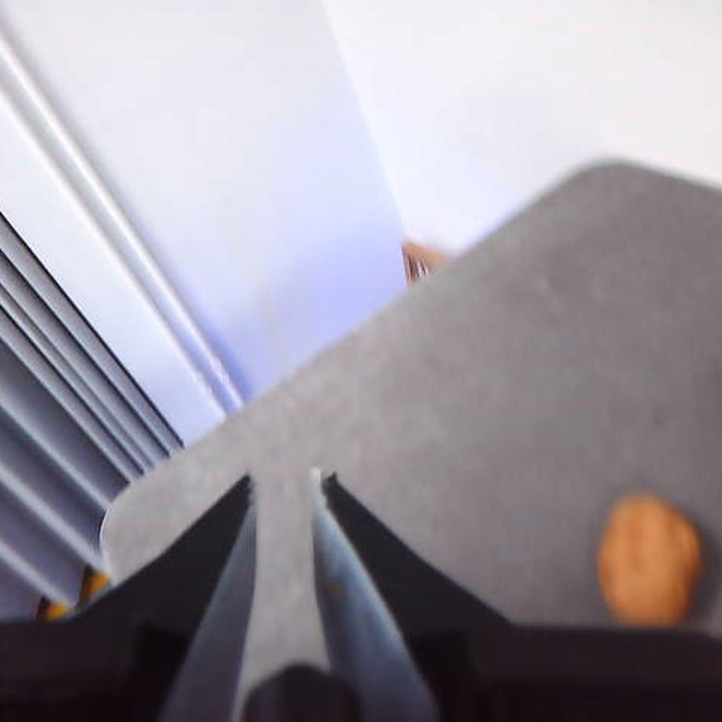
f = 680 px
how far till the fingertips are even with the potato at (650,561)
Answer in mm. 261 mm
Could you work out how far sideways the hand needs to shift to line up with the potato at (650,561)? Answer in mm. right 240 mm
